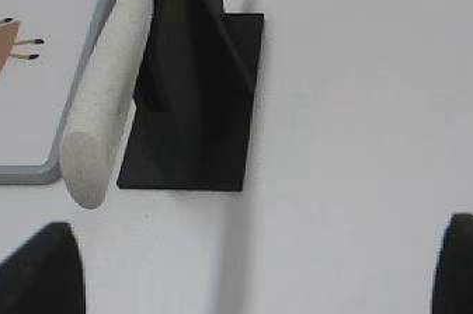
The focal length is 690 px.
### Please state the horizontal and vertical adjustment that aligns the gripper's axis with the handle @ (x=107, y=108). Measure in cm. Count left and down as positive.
(6, 3)

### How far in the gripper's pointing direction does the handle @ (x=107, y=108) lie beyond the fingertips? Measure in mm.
155

